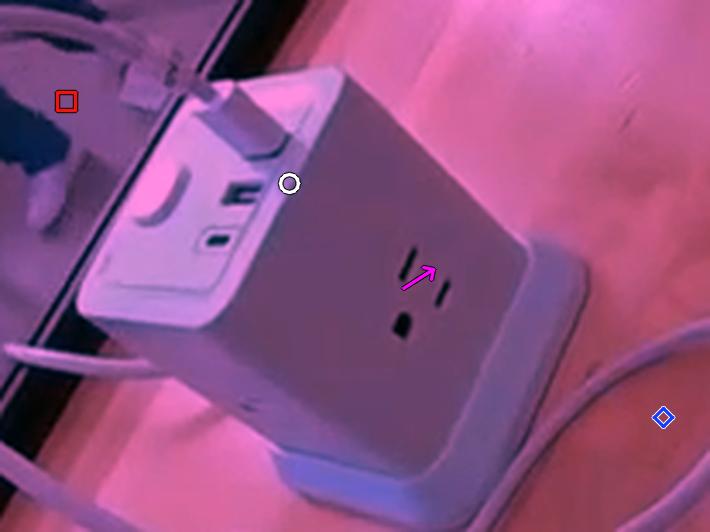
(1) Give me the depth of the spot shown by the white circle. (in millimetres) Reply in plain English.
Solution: 231 mm, roughly.
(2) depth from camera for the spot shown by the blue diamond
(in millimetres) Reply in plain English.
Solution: Somewhere near 244 mm.
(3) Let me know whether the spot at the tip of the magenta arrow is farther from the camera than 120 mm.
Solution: Yes
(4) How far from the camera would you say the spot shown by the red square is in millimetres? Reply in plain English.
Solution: Somewhere near 3258 mm.
